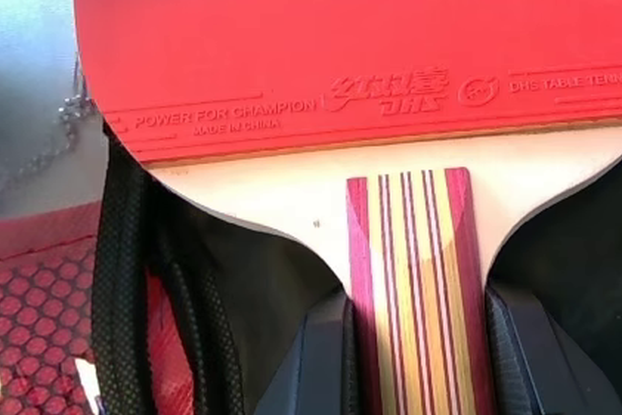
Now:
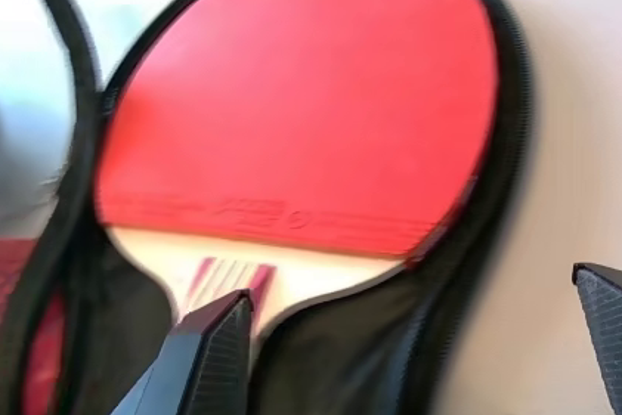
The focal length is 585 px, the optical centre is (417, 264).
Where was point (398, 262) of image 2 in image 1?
out of view
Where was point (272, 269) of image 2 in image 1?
[467, 173]
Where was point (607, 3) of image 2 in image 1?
out of view
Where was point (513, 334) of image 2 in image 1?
out of view
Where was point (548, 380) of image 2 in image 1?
out of view
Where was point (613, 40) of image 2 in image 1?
out of view
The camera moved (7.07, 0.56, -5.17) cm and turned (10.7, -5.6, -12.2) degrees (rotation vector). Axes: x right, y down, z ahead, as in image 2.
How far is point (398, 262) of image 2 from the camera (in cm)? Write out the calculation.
Same point in image 1: out of view, so can't triangulate
Estimated depth ≈ 17.4 cm
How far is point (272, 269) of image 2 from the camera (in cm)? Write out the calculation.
Same point in image 1: (467, 173)
Lens distortion: small
Without the rotation = (467, 173) rotated by (-10.7, 5.6, 12.2) degrees = (531, 301)
Disparity in x = 531 - 272 = 259 px
Pixels from centre = 531 - 417 = 114 px
Depth = (focal length · move right - pixels from centre · move ahead) / disparity = (585 · 7.07 - 114 · (-5.17)) / 259 = (4135.95 - (-589.38)) / 259 = 4725.33 / 259 = 18.2 cm
